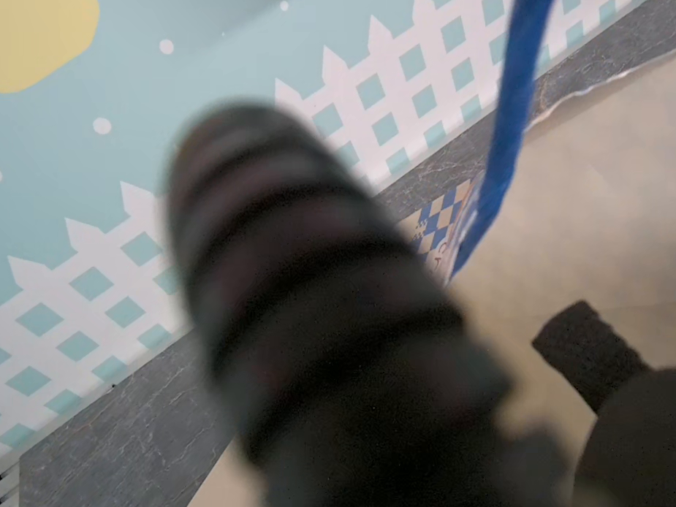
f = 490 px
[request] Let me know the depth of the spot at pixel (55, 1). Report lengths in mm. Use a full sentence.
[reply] The spot at pixel (55, 1) is at a depth of 420 millimetres.
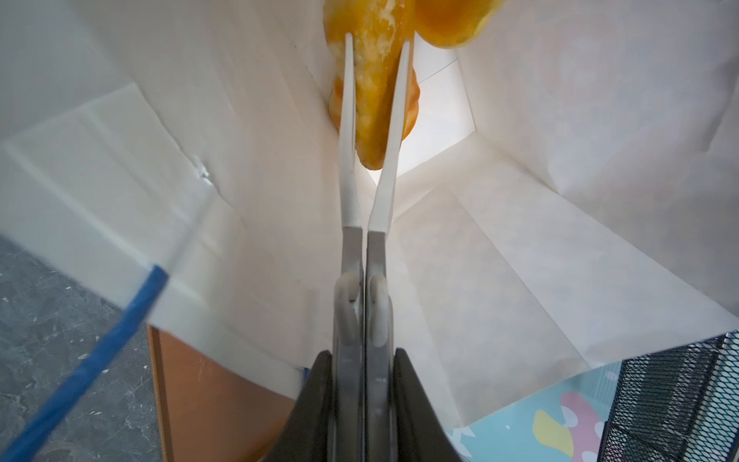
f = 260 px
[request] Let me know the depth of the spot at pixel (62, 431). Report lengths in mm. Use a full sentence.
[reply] The spot at pixel (62, 431) is at a depth of 190 millimetres.
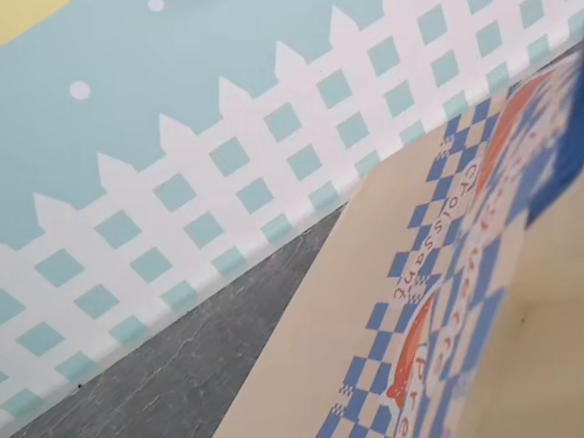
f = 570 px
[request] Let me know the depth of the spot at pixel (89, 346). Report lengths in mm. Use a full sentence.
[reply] The spot at pixel (89, 346) is at a depth of 625 millimetres.
